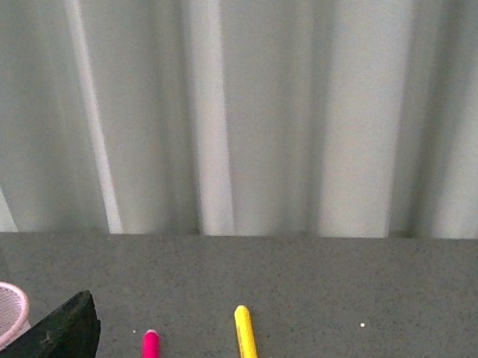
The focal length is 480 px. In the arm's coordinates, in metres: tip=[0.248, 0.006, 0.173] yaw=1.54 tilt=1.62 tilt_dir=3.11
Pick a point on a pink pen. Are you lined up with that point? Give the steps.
Pink pen: pixel (151, 350)
Spot straight below the gripper: below the picture
Offset right in the picture ≈ -0.106 m
Offset up in the picture ≈ 0.265 m
Picture right, in the arm's axes = (cos(yaw), sin(yaw)) = (cos(1.54), sin(1.54)) = (0.031, 1.000)
Picture up, in the arm's axes = (-sin(yaw), cos(yaw)) = (-1.000, 0.031)
Move = offset right × picture right + offset up × picture up = -0.106 × (0.031, 1.000) + 0.265 × (-1.000, 0.031) = (-0.268, -0.098) m
Target = tip + move = (0.248, 0.006) + (-0.268, -0.098) = (-0.020, -0.092) m
Distance to move = √((-0.268)² + (-0.098)²) = 0.285 m
Lined up (within 0.02 m)? 0.285 ≥ 0.02, so no
